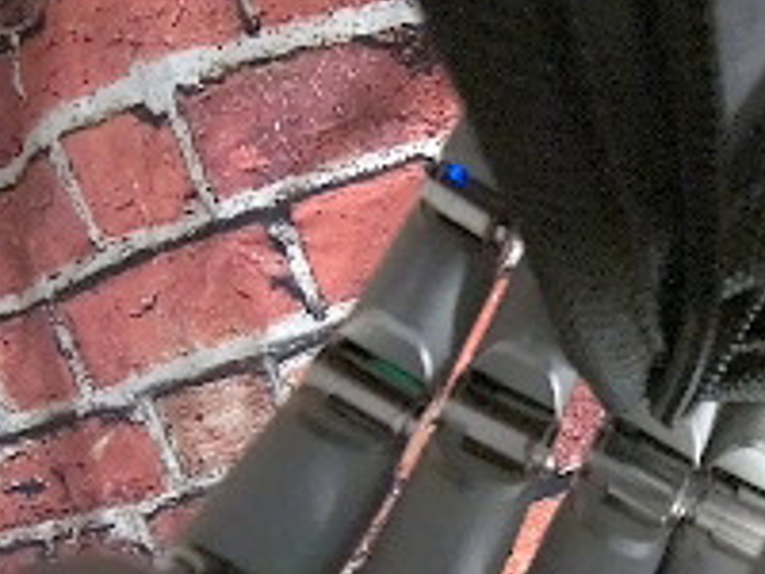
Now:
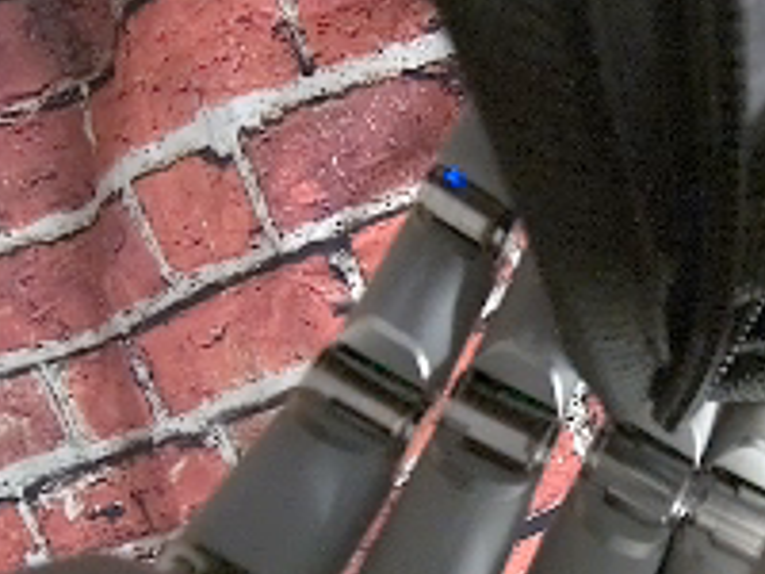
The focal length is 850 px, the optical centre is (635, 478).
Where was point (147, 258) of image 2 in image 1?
[75, 220]
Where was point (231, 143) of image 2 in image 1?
[166, 101]
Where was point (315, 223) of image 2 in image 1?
[254, 191]
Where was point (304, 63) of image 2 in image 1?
[248, 21]
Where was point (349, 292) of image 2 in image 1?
[289, 265]
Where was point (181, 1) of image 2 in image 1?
out of view
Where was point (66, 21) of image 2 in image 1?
out of view
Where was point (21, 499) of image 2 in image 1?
out of view
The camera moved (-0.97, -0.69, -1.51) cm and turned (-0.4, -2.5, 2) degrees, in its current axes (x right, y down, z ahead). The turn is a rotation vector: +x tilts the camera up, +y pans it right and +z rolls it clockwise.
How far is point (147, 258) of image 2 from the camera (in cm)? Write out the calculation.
Match in image 1: (75, 220)
Lens distortion: small, but non-square pixels can throw off triangulation
Depth by eye: about 53.3 cm
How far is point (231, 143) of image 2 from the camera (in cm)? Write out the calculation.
Match in image 1: (166, 101)
Lens distortion: small, but non-square pixels can throw off triangulation
Depth by eye: about 48.2 cm
